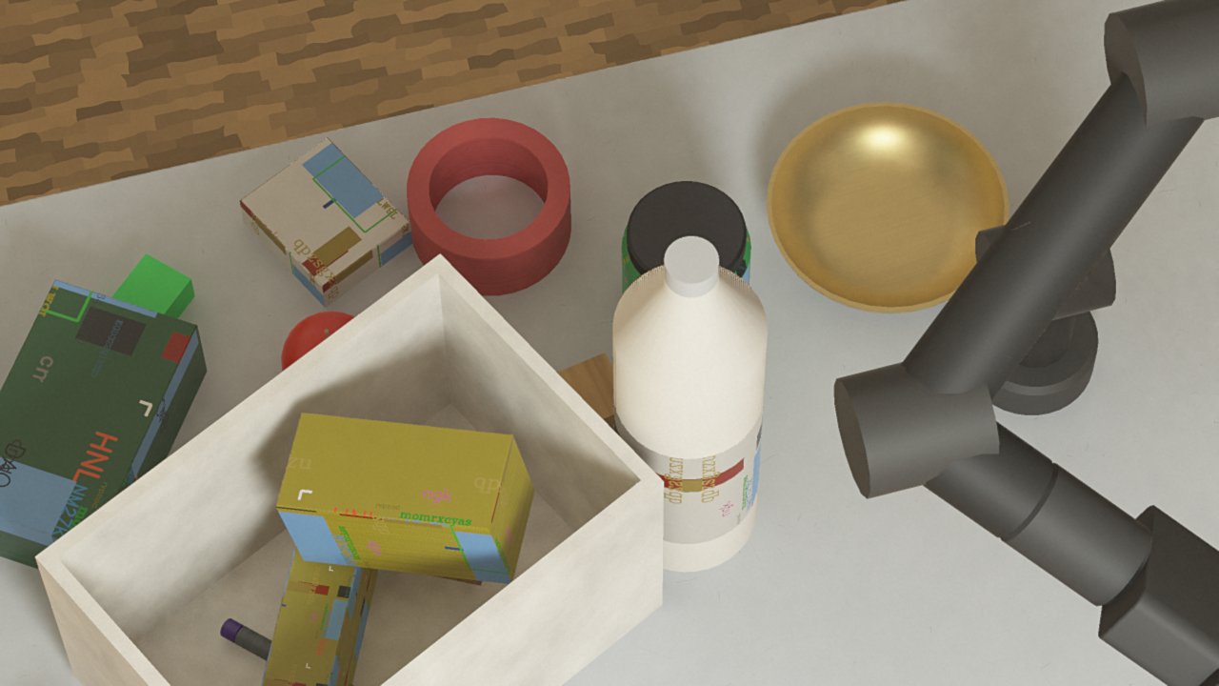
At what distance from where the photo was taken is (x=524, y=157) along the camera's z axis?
245.3 centimetres

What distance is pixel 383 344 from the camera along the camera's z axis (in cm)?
227.4

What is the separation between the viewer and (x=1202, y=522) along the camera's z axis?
7.754 ft

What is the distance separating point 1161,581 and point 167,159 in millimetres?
1708

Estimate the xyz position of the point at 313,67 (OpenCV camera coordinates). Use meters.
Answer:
(-0.273, -0.255, 3.527)

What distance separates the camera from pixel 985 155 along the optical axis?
2.448 meters

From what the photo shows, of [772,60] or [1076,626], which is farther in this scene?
[772,60]

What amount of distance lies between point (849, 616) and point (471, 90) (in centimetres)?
127.4

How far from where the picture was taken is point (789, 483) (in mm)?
2378

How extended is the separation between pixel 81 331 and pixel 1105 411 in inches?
25.25

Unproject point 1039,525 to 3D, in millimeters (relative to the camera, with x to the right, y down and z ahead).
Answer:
(218, 92, 1936)

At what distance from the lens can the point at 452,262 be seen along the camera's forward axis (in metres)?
2.416

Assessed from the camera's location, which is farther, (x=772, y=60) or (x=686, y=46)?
(x=686, y=46)

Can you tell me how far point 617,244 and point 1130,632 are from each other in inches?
24.55

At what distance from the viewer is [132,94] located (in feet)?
11.530

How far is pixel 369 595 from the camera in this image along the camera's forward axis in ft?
7.639

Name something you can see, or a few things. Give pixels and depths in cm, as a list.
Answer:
- bottle (694, 398): 214.8 cm

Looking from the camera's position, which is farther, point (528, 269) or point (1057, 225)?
point (528, 269)
